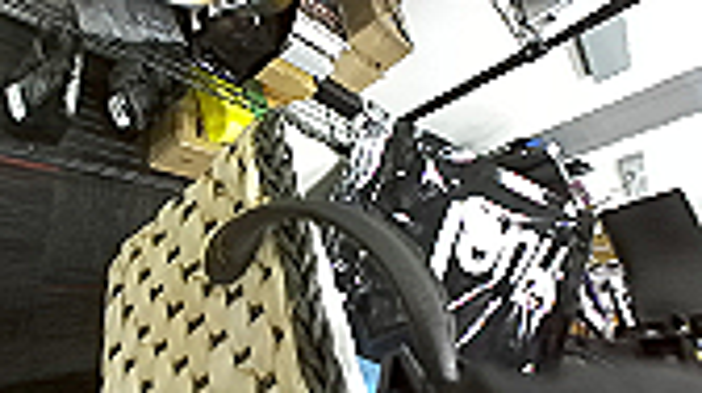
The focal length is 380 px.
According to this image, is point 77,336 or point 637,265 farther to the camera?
point 637,265

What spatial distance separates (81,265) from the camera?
0.907 m

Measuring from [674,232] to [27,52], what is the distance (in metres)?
2.536

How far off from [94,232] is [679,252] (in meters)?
2.305

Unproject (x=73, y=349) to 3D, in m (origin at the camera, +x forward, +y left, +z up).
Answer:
(0.841, 0.617, -0.321)

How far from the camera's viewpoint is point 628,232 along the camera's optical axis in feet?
6.087

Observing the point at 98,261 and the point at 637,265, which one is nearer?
the point at 98,261

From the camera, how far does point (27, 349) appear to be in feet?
2.556

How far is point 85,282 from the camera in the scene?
2.958 ft

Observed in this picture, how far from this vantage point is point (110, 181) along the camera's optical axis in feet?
3.357

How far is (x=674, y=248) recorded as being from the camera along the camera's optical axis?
1.723 meters

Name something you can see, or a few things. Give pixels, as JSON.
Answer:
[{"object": "cream woven basket", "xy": [198, 303]}]

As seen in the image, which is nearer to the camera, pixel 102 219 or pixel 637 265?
pixel 102 219

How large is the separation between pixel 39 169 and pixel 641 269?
7.733ft

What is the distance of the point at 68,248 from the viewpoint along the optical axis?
89.7 cm

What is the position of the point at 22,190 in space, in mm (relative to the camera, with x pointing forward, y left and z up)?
(862, 749, 39)

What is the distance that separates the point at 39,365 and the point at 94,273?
0.720ft

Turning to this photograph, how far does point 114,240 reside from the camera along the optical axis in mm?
982
